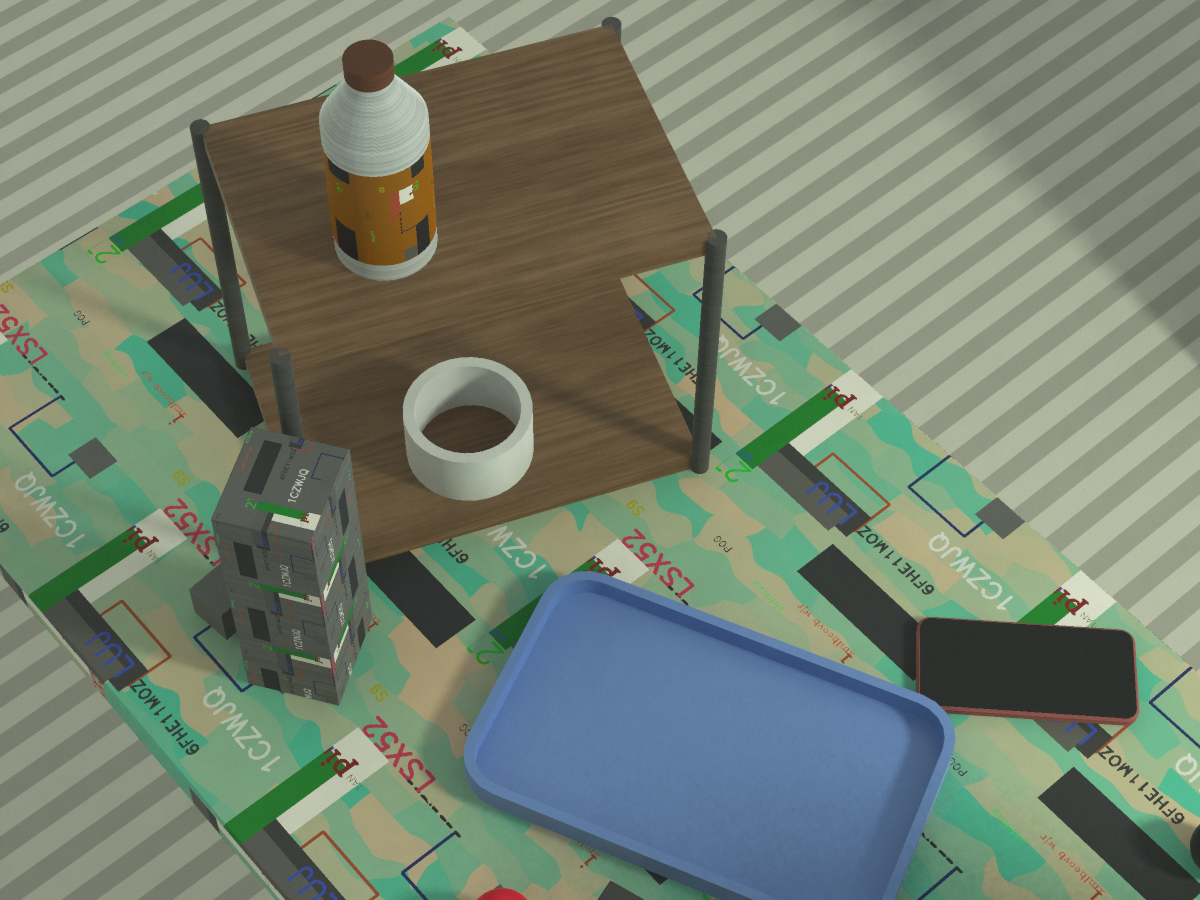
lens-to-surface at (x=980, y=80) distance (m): 2.98
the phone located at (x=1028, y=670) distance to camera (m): 1.66
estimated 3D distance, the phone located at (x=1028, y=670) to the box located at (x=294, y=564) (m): 0.52
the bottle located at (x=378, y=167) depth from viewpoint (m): 1.44
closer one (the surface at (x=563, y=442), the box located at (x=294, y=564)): box located at (x=294, y=564)
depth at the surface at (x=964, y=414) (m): 2.69
